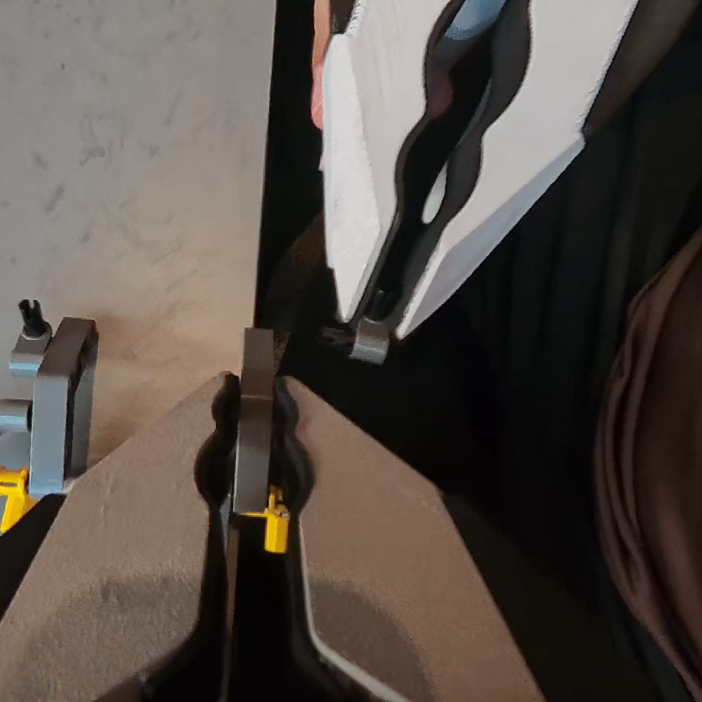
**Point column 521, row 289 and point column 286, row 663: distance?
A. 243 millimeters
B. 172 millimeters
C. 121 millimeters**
A.

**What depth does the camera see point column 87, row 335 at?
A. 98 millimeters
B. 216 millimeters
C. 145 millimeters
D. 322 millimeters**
C.

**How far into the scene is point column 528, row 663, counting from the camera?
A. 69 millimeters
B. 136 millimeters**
A.

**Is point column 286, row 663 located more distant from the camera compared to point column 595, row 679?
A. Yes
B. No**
A.

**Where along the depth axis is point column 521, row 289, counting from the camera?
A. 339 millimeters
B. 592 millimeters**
A.

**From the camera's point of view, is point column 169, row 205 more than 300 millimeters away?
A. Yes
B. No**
B.

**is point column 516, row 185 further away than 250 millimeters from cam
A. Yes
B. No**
B.

